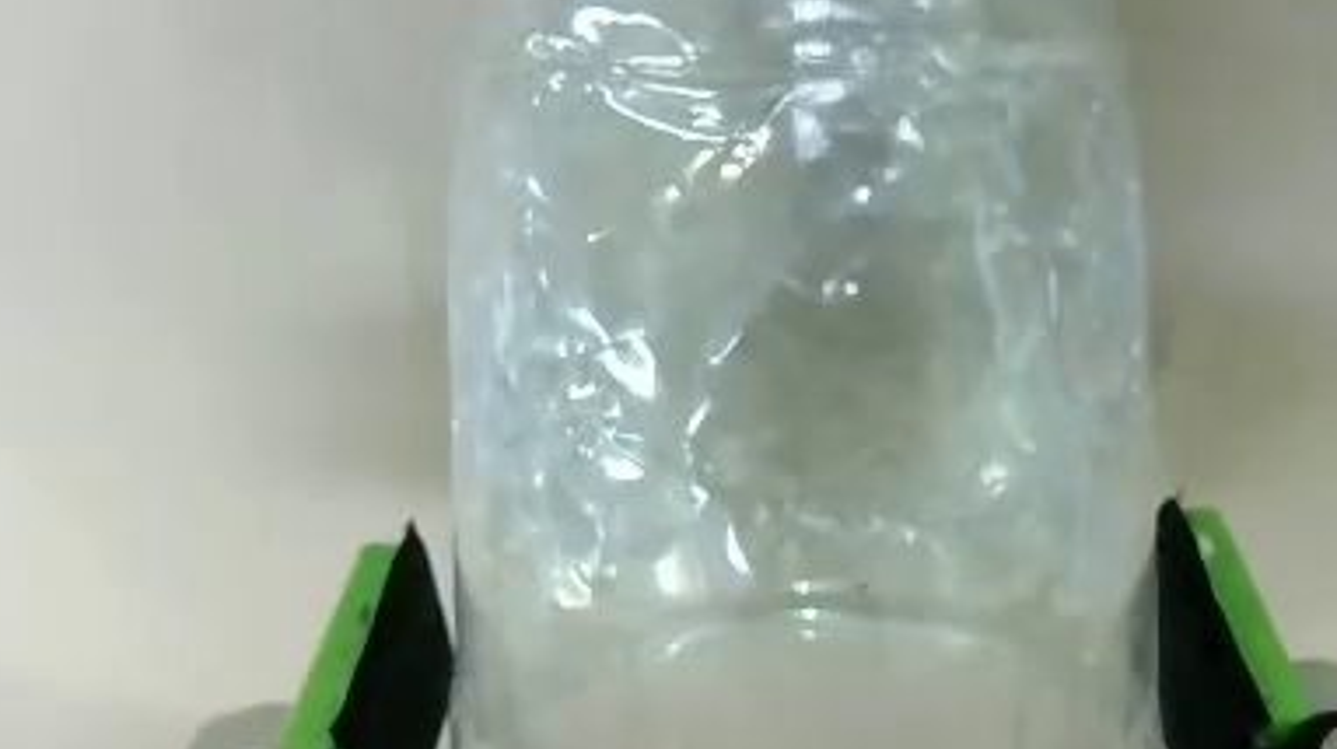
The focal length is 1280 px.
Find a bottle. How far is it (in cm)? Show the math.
Pixel: (799, 369)
Edge pixels: (450, 414), (1157, 421)
Span in pixels = √((1157 − 450)² + (421 − 414)²) = 707 px
True span ≈ 8.8 cm
Depth = focal length × true span / span in pixels = 1280 × 8.8 / 707 = 15.9 cm
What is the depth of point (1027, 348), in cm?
14.6
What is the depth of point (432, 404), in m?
0.174
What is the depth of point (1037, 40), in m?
0.143
